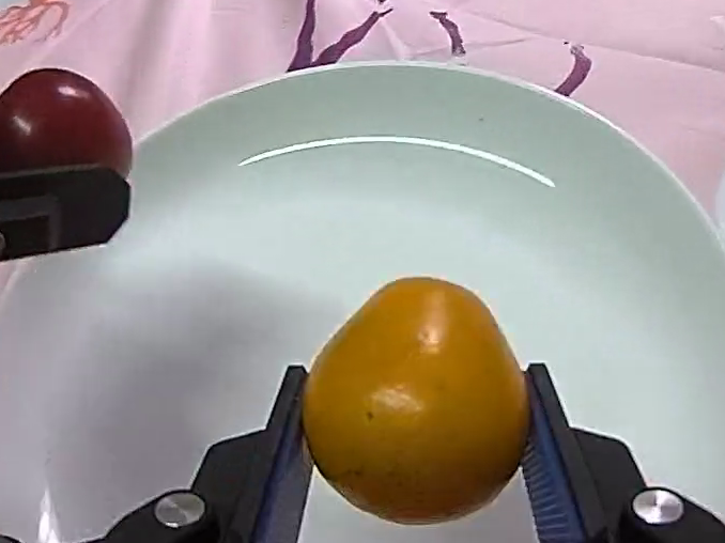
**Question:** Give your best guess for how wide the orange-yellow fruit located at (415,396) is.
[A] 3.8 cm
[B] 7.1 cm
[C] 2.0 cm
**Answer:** A

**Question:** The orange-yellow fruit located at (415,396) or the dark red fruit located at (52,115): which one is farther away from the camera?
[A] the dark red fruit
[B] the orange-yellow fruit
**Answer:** A

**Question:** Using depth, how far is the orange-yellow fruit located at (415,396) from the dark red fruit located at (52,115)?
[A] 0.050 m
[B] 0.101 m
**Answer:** B

